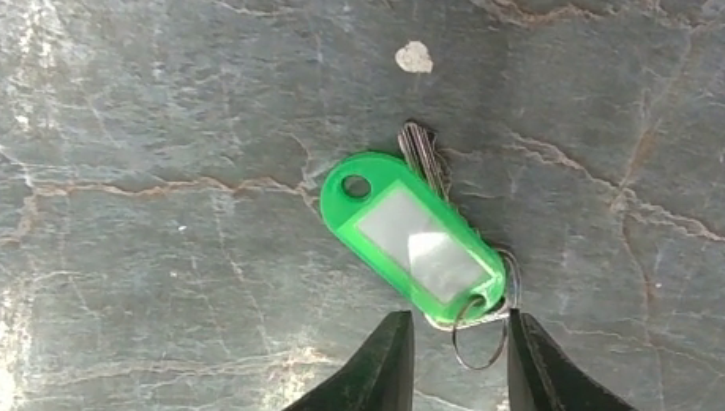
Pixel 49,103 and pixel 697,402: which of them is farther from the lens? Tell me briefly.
When pixel 49,103 and pixel 697,402 are compared by camera distance, the farther is pixel 697,402.

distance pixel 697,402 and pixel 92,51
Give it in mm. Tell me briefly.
Pixel 697,402 and pixel 92,51 sit about 171 mm from each other.

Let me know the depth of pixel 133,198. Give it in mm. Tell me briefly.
The camera is separated from pixel 133,198 by 146 mm.

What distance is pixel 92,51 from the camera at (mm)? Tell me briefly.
Pixel 92,51 sits 133 mm from the camera.

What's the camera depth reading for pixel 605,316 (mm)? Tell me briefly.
Seen from the camera, pixel 605,316 lies at a depth of 163 mm.

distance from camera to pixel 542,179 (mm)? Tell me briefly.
Pixel 542,179 is at a depth of 145 mm.

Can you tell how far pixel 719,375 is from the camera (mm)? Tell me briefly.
The camera sees pixel 719,375 at a depth of 174 mm.

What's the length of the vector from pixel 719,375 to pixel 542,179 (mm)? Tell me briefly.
A straight line from pixel 719,375 to pixel 542,179 would be 84 mm long.

